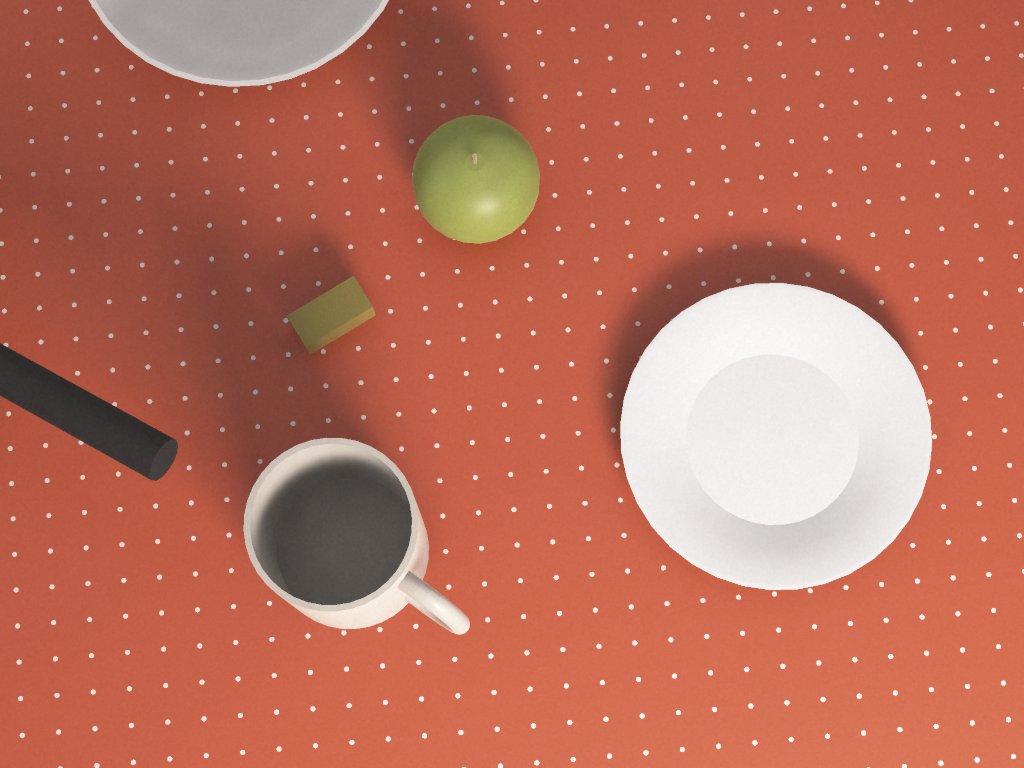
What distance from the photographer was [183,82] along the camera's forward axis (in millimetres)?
1090

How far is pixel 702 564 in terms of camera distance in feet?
3.347

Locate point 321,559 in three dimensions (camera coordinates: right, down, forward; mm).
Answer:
(-99, 91, 1036)

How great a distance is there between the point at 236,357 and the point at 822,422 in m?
0.311

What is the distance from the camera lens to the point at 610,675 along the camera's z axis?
1028 mm

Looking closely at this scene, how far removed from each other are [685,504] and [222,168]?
0.308 metres

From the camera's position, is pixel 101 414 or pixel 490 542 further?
pixel 490 542

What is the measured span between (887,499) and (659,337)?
144mm

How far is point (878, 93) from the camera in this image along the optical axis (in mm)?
1088

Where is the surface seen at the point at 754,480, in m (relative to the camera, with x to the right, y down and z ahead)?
(0.126, 0.050, 1.043)

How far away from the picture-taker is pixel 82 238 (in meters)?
1.074

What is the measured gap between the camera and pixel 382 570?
103.5cm

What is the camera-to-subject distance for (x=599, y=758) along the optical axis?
1020 mm

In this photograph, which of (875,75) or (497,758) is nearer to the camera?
(497,758)

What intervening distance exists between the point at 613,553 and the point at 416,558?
12.9 centimetres

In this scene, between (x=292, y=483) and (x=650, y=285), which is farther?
(x=650, y=285)

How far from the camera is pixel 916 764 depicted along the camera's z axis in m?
1.019
